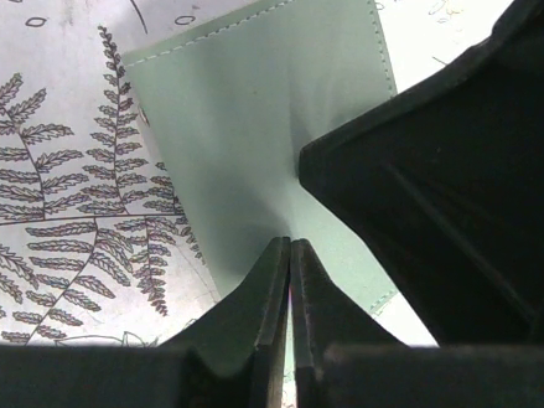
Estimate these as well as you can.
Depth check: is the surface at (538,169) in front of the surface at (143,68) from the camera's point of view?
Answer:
yes
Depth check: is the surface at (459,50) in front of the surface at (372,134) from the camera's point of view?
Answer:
no
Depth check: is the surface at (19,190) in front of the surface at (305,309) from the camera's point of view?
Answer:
no
